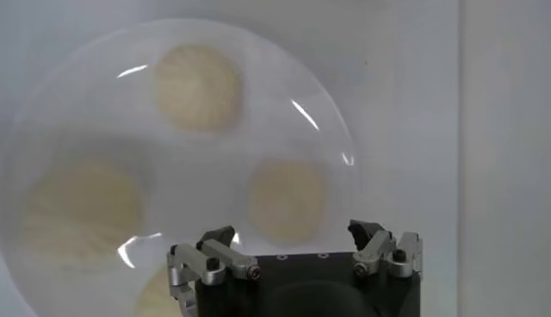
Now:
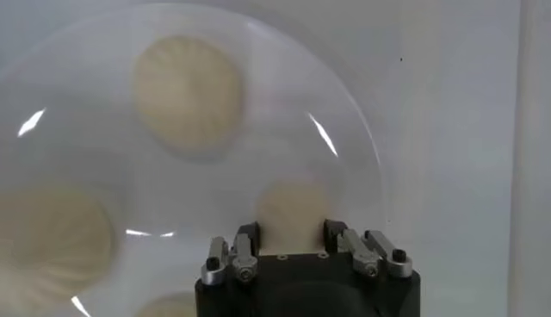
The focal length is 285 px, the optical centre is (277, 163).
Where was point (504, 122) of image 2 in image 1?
[451, 114]
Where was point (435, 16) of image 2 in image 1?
[393, 28]
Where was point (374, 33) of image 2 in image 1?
[345, 41]
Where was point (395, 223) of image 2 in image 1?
[366, 196]
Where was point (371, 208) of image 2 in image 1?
[346, 183]
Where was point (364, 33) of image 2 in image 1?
[336, 41]
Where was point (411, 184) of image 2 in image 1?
[378, 164]
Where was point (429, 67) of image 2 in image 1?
[389, 69]
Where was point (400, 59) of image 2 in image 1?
[366, 63]
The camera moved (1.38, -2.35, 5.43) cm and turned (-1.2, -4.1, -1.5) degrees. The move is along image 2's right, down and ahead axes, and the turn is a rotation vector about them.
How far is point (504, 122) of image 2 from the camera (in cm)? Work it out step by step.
Match in image 1: (451, 114)
Lens distortion: small
Without the rotation = (451, 114) rotated by (1.2, 4.1, 1.5) degrees = (482, 110)
Parallax in x = 482 - 504 = -22 px
Pixels from centre = 482 - 277 = 205 px
Depth = (focal length * move right - pixels from centre * move ahead) / parallax = (285 * 1.38 - 205 * 5.43) / (-22) = (393.3 - 1113.15) / (-22) = -719.85 / (-22) = 32.7 cm
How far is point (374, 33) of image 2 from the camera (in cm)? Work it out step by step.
Match in image 1: (345, 41)
Lens distortion: small
Without the rotation = (345, 41) rotated by (1.2, 4.1, 1.5) degrees = (371, 33)
Parallax in x = 371 - 374 = -3 px, too small to triangulate
Estimated depth ≈ 28.6 cm
